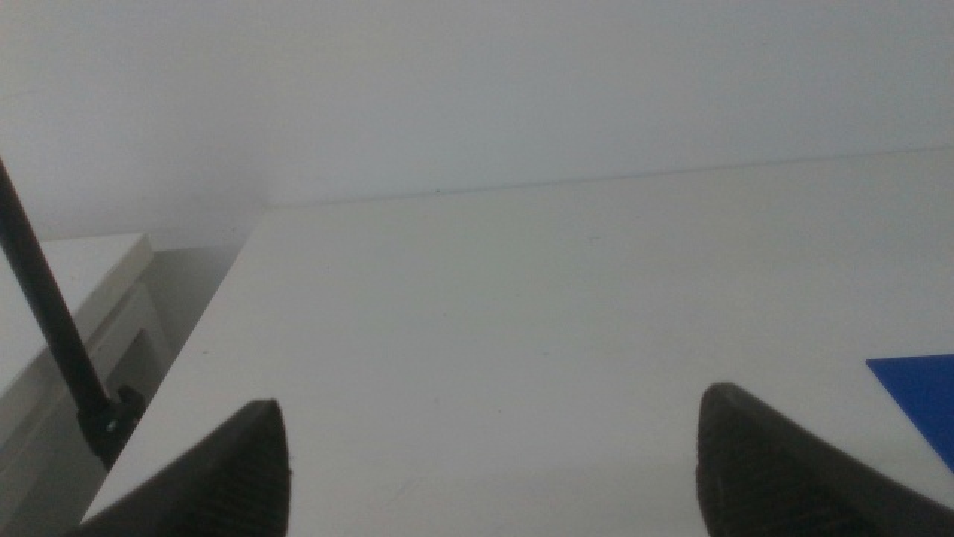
Could you estimate how far the dark thin rod seen at (60, 343) is from the camera?
Answer:
16.8 in
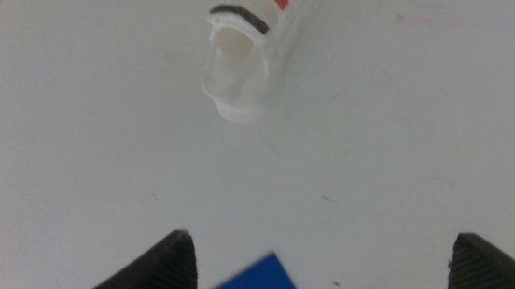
Could you estimate how far the shoe is from the camera?
Answer:
10.2 in
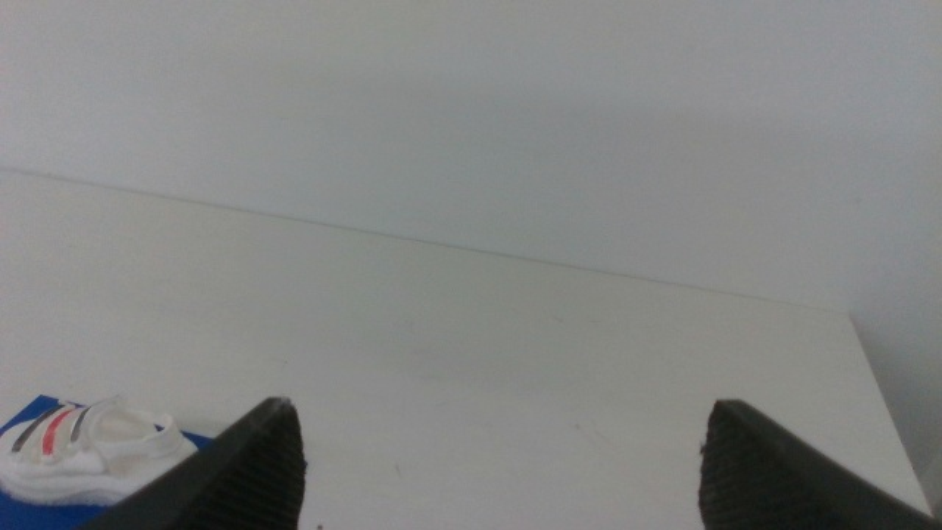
Could you estimate how far the shoe seen at (81, 448) is from the camera?
Answer:
14.7 in
